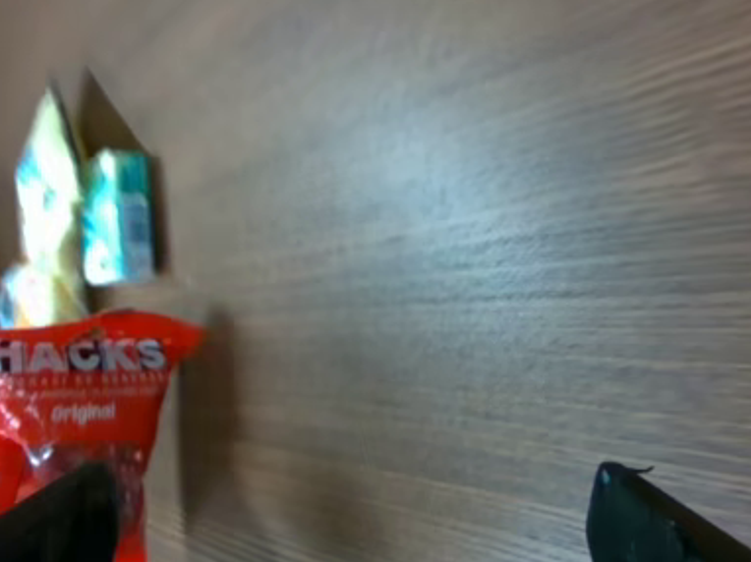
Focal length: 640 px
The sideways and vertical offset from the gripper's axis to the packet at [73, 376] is 11.9 centimeters to the left and 8.6 centimeters down.
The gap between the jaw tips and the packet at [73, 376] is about 21.1 centimeters.
